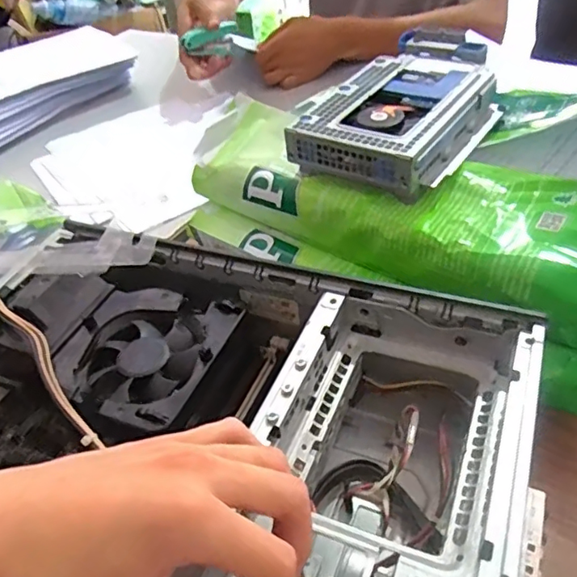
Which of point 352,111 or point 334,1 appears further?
point 334,1

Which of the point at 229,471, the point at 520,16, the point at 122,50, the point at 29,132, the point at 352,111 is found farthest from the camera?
the point at 520,16

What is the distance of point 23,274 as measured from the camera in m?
0.42

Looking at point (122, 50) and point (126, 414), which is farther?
point (122, 50)

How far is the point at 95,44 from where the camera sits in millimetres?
1148

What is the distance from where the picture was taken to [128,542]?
0.637 ft

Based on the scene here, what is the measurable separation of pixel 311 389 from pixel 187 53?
2.143 feet

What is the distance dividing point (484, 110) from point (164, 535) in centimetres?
42.6

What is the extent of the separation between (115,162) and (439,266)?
59.1 cm

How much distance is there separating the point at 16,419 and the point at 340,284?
26.0 cm

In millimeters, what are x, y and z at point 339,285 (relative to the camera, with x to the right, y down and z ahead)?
(34, -2, 379)

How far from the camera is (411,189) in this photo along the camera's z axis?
1.340ft

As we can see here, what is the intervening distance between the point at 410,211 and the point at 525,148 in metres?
0.13

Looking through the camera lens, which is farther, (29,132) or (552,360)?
(29,132)

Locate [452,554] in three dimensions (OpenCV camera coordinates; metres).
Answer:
(0.080, 0.129, 0.271)

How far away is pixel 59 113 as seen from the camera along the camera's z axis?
0.86 metres

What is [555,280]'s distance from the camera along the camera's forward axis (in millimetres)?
348

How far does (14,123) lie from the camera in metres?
0.82

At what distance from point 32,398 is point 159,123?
55.4 centimetres

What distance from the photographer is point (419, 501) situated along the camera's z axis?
1.160 feet

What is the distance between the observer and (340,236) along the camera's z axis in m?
0.45

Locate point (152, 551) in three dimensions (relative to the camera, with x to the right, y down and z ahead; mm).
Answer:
(-47, 90, 192)

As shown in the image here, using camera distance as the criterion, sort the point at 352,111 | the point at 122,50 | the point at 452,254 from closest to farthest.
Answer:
1. the point at 452,254
2. the point at 352,111
3. the point at 122,50
